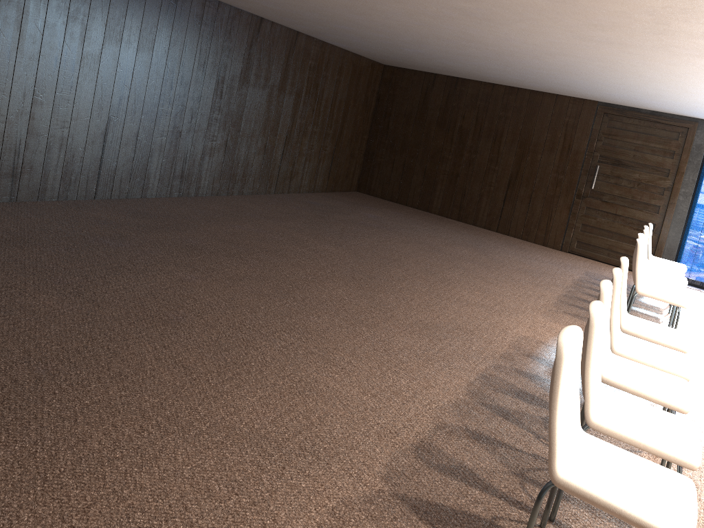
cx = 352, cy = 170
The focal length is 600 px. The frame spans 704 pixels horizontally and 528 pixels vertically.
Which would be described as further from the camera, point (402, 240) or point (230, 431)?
point (402, 240)

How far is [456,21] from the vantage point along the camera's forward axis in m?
5.28

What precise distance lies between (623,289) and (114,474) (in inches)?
132

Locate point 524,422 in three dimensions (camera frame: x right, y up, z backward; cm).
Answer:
(98, -143, -342)

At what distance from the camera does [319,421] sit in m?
2.95

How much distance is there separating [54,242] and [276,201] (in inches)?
161

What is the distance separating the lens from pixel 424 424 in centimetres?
315

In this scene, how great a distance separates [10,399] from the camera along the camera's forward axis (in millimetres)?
2585

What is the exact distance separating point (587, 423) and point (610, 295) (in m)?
1.06

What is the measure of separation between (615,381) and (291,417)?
1644 millimetres

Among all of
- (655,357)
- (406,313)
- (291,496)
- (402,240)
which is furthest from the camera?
(402,240)

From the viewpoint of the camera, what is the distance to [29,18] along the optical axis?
17.7 feet

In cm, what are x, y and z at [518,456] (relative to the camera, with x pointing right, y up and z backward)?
(84, -144, -303)

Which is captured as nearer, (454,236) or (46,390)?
(46,390)

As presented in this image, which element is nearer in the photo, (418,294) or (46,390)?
(46,390)

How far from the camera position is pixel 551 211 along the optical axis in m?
9.80

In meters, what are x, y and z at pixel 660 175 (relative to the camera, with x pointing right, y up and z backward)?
(4.66, -0.07, -9.10)

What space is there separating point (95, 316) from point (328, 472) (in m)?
1.81

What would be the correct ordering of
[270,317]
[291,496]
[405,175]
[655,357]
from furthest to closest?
1. [405,175]
2. [270,317]
3. [655,357]
4. [291,496]

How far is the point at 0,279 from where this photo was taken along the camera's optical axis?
12.5 feet

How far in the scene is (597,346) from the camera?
9.40 ft

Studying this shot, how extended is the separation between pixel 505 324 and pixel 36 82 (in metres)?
4.77

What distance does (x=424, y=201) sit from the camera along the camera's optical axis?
10876 mm
